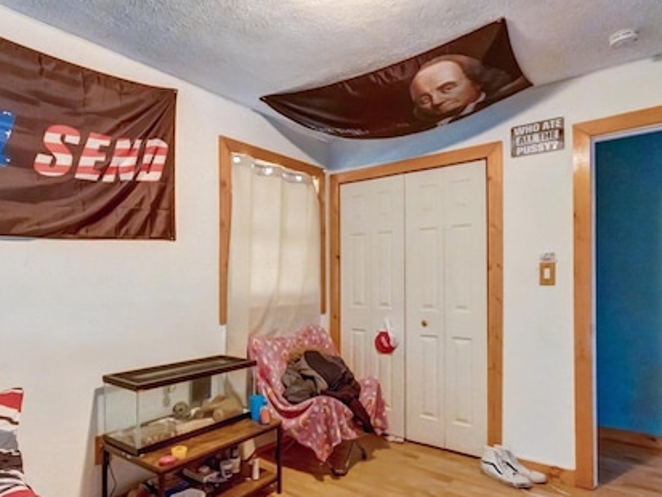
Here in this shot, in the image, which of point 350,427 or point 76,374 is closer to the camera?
point 76,374

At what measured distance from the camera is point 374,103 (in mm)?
2732

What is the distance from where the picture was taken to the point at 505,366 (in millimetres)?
2829

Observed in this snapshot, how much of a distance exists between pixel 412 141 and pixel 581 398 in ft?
6.82

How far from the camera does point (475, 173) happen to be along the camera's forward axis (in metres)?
3.07

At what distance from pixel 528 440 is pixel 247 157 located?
2.65 metres

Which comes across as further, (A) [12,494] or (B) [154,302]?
(B) [154,302]

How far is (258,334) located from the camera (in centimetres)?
298

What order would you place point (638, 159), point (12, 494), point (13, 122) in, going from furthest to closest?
point (638, 159) → point (13, 122) → point (12, 494)

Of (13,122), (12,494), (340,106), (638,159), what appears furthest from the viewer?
(638,159)

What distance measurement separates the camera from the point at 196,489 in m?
2.10

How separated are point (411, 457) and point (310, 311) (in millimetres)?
1319

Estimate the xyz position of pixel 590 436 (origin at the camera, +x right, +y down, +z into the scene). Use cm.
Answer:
(152, 112, 251)

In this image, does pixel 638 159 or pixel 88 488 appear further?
pixel 638 159

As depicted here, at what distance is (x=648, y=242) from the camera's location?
3.34 metres

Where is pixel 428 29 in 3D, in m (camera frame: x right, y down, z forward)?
(0.46, -1.04, 2.15)

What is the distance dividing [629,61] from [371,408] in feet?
8.44

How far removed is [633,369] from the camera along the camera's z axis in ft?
10.9

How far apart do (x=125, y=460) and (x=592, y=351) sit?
8.79 feet

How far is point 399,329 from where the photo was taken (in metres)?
3.33

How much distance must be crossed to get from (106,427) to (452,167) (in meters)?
2.76

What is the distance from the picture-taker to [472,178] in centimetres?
308

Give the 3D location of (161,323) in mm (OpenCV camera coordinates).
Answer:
(-996, 439, 2382)
